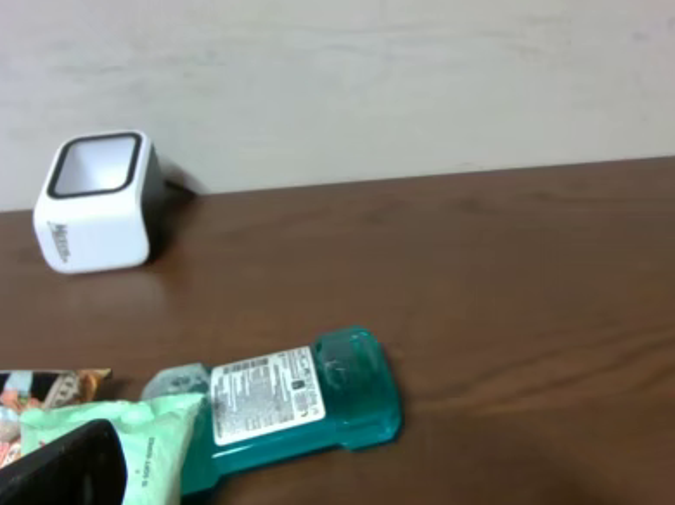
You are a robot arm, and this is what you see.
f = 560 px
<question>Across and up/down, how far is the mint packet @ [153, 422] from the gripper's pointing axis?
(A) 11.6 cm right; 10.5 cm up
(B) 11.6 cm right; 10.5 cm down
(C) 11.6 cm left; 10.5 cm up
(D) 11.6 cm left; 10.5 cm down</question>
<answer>D</answer>
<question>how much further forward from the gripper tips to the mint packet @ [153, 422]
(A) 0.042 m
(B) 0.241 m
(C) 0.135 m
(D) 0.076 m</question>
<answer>C</answer>
